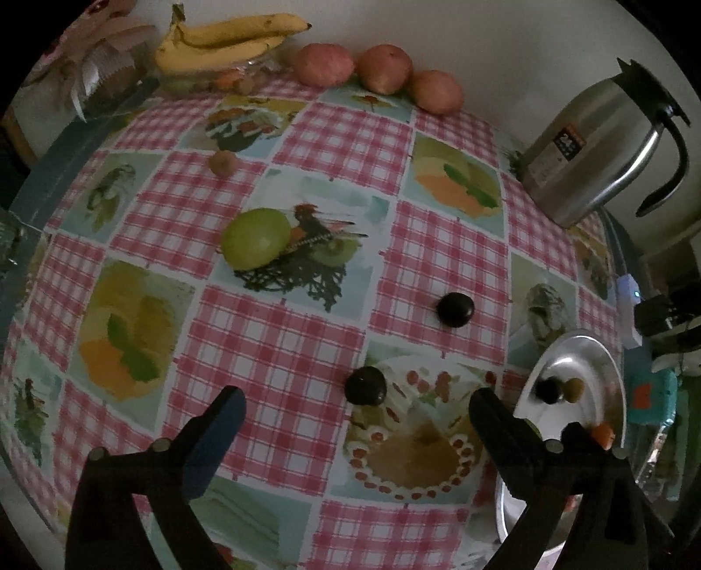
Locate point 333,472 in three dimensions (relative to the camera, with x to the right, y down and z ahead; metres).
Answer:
(-0.014, 0.110, 0.157)

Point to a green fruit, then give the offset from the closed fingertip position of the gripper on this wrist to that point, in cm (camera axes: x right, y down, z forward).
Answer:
(256,238), offset (-6.3, -8.0, 3.0)

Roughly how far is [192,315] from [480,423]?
188 mm

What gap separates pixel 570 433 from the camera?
0.402 ft

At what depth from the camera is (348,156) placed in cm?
22.9

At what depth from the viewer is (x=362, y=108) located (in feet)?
0.85

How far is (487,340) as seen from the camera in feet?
0.67

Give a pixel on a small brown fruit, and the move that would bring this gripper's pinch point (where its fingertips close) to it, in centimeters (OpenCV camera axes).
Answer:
[222, 163], offset (-11.4, -16.0, 5.7)

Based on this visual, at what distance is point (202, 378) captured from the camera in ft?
0.52

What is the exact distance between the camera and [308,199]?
21.1 centimetres

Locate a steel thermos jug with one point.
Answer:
(600, 148)

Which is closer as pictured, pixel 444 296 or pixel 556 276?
pixel 444 296

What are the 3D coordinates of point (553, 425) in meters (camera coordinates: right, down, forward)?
(0.196, 0.115, 0.194)

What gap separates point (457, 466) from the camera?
0.17m

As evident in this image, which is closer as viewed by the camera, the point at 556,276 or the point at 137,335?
the point at 137,335

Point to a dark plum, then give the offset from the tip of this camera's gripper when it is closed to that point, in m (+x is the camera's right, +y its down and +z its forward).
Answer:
(366, 386), offset (0.007, 0.013, 0.029)

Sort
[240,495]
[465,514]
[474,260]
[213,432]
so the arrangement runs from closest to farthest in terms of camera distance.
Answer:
1. [213,432]
2. [240,495]
3. [465,514]
4. [474,260]

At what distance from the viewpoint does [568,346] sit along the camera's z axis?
19.5 cm

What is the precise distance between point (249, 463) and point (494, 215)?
31.2 cm

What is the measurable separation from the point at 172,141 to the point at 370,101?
24.7 centimetres

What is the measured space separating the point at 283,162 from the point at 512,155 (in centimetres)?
32.3
